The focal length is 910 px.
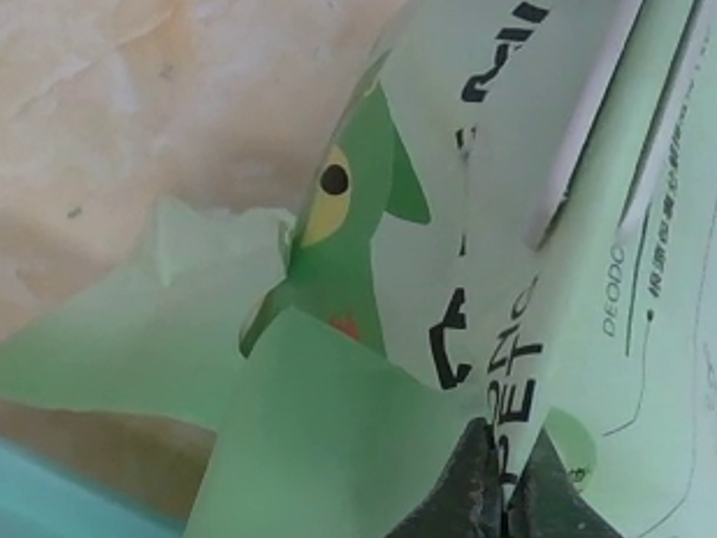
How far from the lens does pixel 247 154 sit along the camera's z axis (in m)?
0.35

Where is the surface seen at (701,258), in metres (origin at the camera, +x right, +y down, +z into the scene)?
(0.071, -0.002, 0.181)

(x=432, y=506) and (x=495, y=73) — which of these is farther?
(x=495, y=73)

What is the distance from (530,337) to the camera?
0.381 feet

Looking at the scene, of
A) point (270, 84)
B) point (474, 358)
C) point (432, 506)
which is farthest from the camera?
point (270, 84)

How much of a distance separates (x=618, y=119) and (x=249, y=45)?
9.95 inches

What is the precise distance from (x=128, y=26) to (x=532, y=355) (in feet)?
0.96

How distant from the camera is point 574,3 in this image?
0.16m

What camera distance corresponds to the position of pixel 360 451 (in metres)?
0.15

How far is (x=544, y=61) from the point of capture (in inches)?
6.24

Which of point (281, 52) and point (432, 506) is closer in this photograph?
point (432, 506)

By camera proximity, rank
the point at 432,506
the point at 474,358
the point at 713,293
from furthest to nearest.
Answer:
the point at 713,293
the point at 474,358
the point at 432,506

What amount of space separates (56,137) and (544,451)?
28.4 cm

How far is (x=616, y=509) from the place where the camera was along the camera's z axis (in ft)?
0.54

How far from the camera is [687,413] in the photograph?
0.17m

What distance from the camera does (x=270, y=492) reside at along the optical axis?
0.493ft

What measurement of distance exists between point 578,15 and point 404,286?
63mm

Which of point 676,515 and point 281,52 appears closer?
point 676,515

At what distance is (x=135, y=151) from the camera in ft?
1.17

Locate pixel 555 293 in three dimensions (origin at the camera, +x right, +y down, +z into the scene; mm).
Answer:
(26, 3, 118)

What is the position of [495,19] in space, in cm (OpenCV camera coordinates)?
(2.8, -5.0, 18.3)

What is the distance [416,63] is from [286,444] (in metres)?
0.09

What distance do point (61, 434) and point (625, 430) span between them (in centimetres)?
24.1
